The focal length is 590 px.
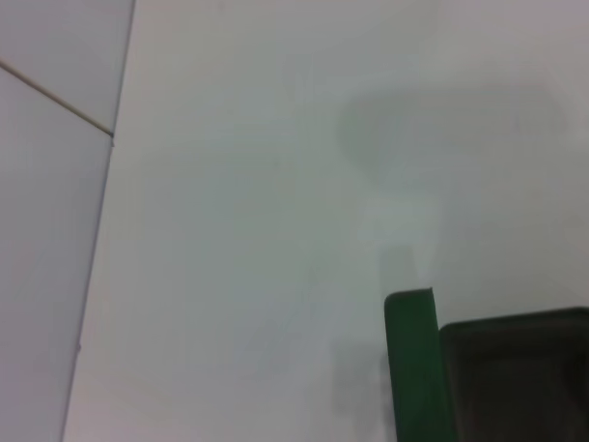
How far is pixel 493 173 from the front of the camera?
0.269m

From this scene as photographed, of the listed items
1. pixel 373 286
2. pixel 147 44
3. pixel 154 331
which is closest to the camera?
pixel 373 286

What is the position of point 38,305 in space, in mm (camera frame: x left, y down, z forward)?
(142, 47, 326)

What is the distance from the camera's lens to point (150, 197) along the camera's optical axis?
36.0 cm

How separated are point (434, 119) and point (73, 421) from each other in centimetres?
25.6

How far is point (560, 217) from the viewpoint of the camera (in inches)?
9.84

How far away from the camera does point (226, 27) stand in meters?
0.379

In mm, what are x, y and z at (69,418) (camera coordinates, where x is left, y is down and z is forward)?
(127, 112, 333)

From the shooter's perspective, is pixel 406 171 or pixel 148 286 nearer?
pixel 406 171

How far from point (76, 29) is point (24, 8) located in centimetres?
3.8

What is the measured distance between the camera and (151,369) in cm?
31.9

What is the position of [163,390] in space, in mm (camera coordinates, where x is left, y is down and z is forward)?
(69, 90, 311)

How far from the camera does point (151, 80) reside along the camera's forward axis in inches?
15.50

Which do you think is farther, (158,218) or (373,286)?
(158,218)

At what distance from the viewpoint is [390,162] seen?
29.4cm

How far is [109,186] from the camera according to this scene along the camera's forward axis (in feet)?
1.238

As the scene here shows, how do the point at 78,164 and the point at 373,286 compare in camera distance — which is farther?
the point at 78,164

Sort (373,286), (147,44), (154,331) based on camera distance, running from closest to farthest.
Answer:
(373,286)
(154,331)
(147,44)

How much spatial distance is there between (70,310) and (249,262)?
115 mm

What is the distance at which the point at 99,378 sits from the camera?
13.10 inches

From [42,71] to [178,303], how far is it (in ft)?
0.515

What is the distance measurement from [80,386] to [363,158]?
20.6 centimetres

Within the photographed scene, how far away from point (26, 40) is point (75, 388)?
0.200m
